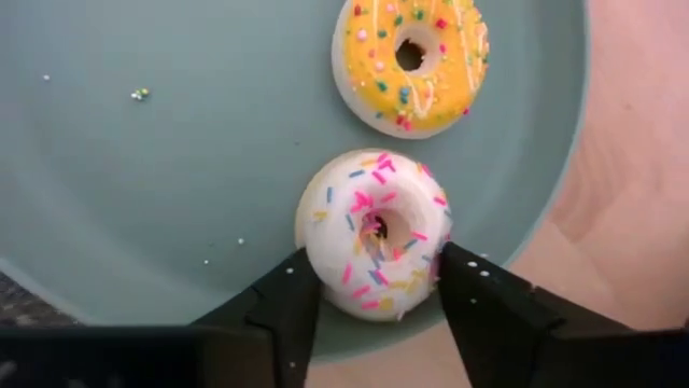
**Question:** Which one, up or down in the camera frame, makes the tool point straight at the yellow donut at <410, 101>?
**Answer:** up

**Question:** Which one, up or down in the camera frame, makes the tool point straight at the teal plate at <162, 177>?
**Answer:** up

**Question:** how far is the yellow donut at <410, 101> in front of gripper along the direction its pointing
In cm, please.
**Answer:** 0.8cm

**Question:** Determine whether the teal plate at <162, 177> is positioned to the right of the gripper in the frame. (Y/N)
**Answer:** N

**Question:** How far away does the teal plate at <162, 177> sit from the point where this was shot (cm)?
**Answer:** 9.6cm

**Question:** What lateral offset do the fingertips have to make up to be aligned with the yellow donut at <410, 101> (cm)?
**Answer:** right: 0.8cm

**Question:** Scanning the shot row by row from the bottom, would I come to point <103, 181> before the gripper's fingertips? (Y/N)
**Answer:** N

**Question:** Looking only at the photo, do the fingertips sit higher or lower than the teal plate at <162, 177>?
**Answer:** lower

